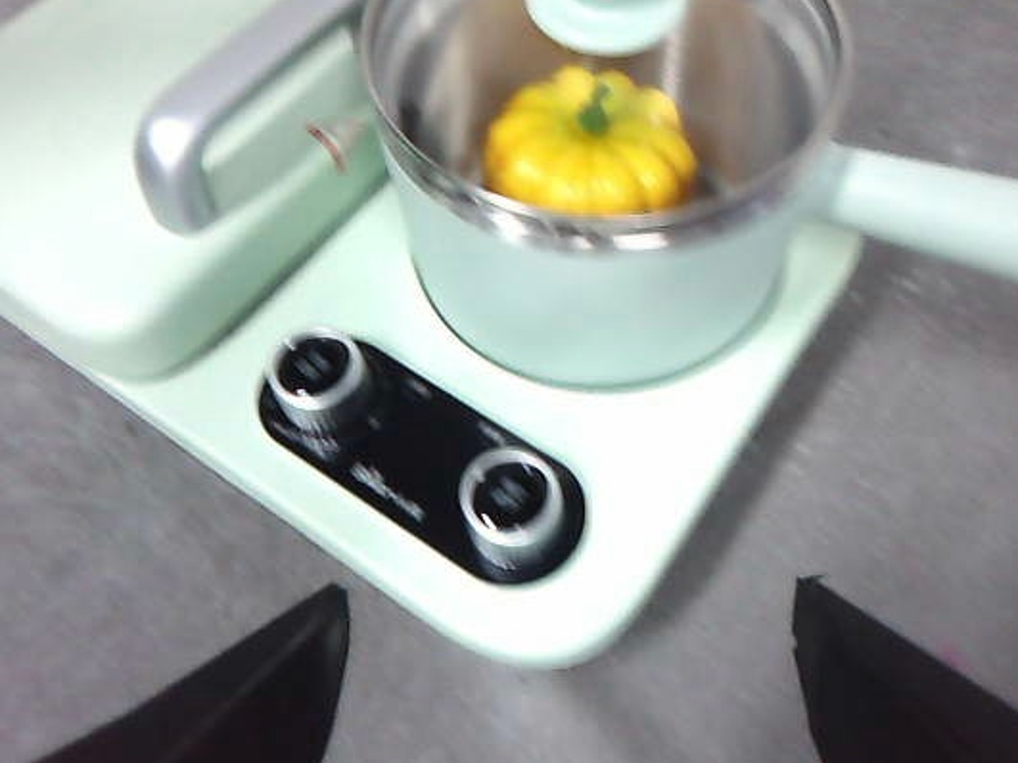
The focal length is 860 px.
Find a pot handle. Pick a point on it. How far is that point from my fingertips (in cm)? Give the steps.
Where the fingertips would meet: pixel (574, 611), depth ≈ 12.3 cm
Pot handle: pixel (1015, 229), depth ≈ 28.1 cm
Ahead = object depth - fingertip depth = 28.1 - 12.3 = 15.8 cm
Right of the fingertips ≈ 14.3 cm
Down from the fingertips ≈ -8.6 cm
Distance = sqrt(ahead^2 + right^2 + down^2) = sqrt(15.8^2 + 14.3^2 + (-8.6)^2) = 23.0 cm
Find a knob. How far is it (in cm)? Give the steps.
Location: (319, 378)
Opposite edges: (297, 336), (345, 426)
Apparent size = sqrt((345 - 297)^2 + (426 - 336)^2) = 102 px
Actual size ≈ 3.6 cm
Distance from the camera = focal length * actual size / apparent size = 860 * 3.6 / 102 = 30.4 cm
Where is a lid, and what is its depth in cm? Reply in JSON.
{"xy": [740, 22], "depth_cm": 30.6}
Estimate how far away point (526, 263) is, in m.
0.264
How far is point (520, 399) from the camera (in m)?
0.321
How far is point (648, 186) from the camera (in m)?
0.311
